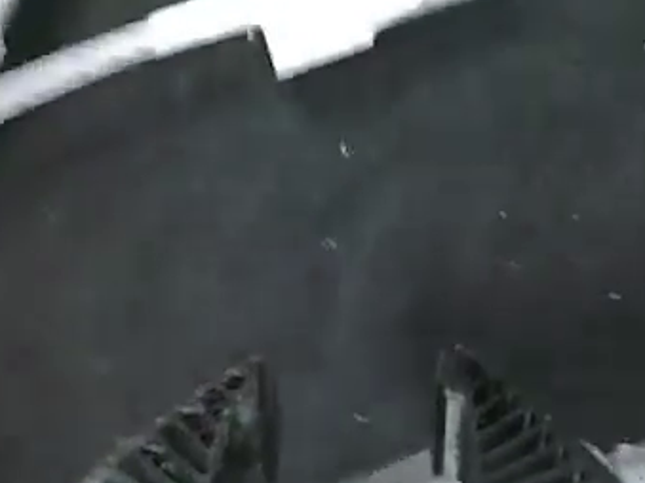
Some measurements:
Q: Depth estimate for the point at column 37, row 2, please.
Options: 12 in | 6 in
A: 6 in
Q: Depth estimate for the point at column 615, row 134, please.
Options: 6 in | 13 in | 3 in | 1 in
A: 6 in
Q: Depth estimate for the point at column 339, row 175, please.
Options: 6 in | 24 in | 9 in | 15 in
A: 6 in
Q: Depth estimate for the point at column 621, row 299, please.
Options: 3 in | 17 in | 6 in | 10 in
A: 6 in
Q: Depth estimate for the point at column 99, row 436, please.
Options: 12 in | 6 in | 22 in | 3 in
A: 6 in
